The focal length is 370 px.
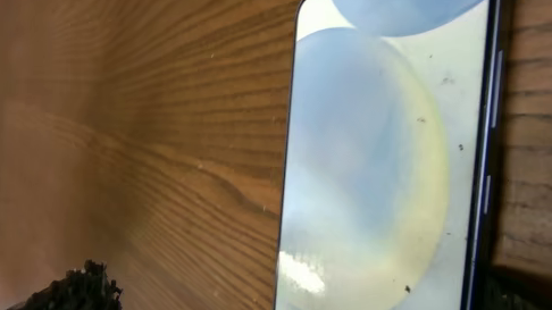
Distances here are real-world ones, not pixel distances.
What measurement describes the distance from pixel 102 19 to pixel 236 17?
0.19 metres

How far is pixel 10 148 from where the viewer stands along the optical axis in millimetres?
611

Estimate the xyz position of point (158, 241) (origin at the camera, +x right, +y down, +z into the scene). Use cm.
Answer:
(-7.2, 5.4, 23.5)

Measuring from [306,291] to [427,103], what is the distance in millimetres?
78

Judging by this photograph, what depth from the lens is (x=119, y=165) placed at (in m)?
0.28

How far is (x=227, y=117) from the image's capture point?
185 mm

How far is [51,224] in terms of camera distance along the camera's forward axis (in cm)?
41.7

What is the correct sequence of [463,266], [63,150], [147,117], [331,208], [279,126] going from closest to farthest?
[463,266]
[331,208]
[279,126]
[147,117]
[63,150]

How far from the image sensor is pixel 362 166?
117mm

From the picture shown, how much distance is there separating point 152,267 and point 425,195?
0.19 meters

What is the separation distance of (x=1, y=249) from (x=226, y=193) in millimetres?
645

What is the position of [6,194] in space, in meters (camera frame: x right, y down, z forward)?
(-0.432, 0.064, 0.623)

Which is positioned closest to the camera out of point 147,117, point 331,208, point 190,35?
point 331,208

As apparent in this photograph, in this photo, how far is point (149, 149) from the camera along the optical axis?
24.8cm

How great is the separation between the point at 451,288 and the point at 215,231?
0.402 feet

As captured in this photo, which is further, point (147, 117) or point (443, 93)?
point (147, 117)

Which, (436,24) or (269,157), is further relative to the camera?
(269,157)

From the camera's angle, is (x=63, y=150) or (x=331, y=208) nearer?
(x=331, y=208)

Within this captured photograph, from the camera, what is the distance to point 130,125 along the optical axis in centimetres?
27.1

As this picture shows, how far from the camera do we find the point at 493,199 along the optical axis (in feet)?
0.31

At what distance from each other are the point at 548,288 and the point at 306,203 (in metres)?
0.08

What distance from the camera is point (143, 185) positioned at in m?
0.25

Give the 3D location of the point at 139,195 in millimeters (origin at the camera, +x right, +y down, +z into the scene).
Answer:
(-92, 28, 256)
